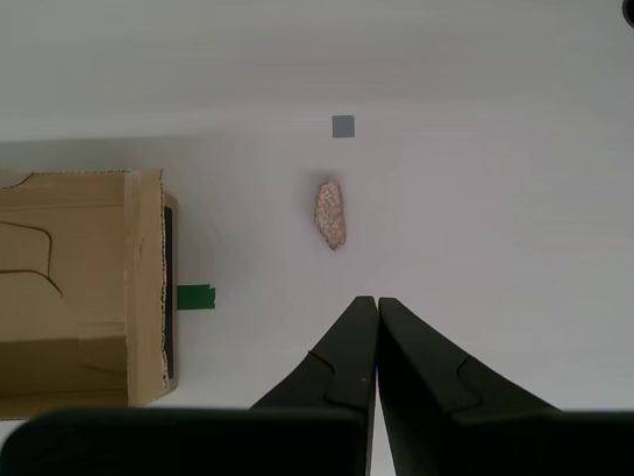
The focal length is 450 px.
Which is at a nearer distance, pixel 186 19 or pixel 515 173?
pixel 515 173

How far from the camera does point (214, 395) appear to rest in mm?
451

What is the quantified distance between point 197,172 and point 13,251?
20.7cm

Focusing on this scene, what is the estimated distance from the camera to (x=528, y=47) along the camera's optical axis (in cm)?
49.7

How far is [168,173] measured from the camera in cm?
49.2

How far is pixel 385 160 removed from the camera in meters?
0.48

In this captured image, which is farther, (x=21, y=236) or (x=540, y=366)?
(x=21, y=236)

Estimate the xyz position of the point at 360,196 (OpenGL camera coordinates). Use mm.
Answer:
(46, 44, -478)

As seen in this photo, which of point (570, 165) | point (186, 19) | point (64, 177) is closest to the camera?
point (64, 177)

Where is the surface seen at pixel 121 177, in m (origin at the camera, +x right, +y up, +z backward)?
(-0.179, 0.055, -0.421)

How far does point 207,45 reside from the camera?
1.690 feet

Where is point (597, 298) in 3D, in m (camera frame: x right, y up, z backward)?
(0.286, -0.062, -0.446)

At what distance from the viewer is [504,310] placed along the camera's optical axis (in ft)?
1.48

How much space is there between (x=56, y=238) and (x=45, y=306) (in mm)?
71

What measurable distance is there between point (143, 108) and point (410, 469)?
51.0 centimetres

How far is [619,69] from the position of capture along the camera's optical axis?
487mm

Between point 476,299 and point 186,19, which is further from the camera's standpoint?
point 186,19

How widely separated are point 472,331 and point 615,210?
0.661 feet

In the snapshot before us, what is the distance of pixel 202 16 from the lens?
1.713ft

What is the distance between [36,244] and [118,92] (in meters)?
0.19

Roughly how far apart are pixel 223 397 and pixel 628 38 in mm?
590

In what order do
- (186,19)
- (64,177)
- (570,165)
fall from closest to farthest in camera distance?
(64,177), (570,165), (186,19)

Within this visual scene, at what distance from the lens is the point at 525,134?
480mm
